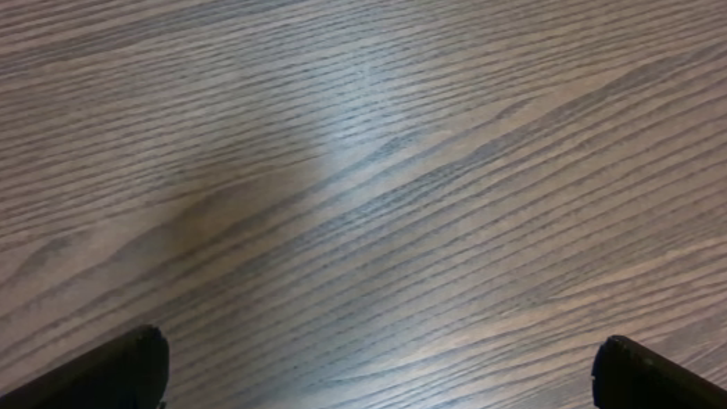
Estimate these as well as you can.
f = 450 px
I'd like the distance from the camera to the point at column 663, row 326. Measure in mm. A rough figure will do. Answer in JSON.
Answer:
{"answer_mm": 284}
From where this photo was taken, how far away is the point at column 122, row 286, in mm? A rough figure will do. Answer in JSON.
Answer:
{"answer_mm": 238}
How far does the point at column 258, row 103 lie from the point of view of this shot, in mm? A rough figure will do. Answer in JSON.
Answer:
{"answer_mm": 237}
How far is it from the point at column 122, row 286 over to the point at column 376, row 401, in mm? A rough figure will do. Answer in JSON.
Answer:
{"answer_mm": 152}
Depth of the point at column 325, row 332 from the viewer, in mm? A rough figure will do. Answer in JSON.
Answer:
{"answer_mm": 254}
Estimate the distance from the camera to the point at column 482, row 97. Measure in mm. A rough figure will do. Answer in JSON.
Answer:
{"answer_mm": 253}
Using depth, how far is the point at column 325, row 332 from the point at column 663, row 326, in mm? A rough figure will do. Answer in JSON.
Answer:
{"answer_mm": 219}
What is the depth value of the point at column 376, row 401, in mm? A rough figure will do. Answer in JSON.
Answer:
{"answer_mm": 263}
